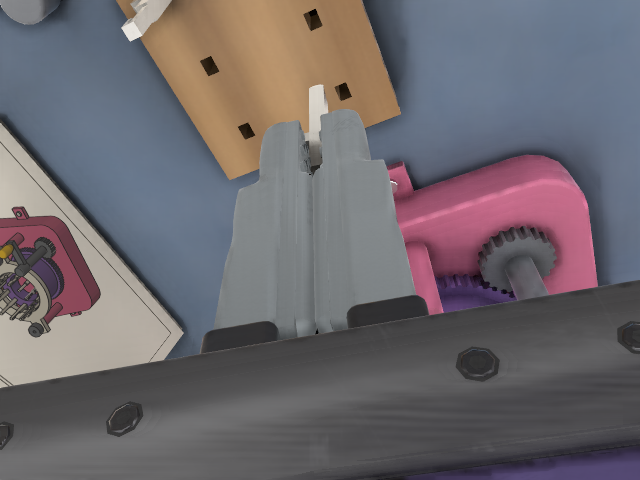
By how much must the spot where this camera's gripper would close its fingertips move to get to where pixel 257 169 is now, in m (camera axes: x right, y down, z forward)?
(-0.037, -0.018, 0.159)

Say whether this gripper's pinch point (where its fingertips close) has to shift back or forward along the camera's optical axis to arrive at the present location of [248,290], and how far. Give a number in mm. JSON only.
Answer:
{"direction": "back", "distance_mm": 58}

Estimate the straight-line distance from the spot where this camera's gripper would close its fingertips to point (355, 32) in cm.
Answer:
11.1

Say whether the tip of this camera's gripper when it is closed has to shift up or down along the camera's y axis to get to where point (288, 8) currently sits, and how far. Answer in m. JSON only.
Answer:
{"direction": "up", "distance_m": 0.077}

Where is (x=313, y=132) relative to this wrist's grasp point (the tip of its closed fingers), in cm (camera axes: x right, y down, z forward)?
(-0.2, -0.9, 0.6)

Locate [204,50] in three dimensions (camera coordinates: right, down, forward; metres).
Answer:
(-0.052, -0.086, 0.241)

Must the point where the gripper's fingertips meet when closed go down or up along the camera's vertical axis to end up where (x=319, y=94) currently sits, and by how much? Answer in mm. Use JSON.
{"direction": "up", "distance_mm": 26}

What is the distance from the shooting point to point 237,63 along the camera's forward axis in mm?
245

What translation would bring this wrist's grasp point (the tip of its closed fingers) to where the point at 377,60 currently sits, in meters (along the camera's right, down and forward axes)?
(0.026, -0.060, 0.093)

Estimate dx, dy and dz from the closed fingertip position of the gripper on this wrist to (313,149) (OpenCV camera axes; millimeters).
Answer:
(-2, -3, -2)

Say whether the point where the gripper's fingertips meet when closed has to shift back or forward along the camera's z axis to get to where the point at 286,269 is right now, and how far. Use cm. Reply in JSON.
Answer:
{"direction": "back", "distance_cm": 5.5}

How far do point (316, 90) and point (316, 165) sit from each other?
49 millimetres

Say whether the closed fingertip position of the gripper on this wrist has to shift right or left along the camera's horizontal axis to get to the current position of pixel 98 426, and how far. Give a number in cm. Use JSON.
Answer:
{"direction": "left", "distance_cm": 2.8}

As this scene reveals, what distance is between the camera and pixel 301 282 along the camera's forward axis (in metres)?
0.09

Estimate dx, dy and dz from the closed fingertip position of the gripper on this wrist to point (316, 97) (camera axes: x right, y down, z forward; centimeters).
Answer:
(-0.1, -2.4, 2.5)

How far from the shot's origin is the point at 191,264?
357mm

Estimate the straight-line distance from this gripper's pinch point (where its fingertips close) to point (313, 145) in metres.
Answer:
0.005

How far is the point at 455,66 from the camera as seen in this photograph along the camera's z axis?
274 mm
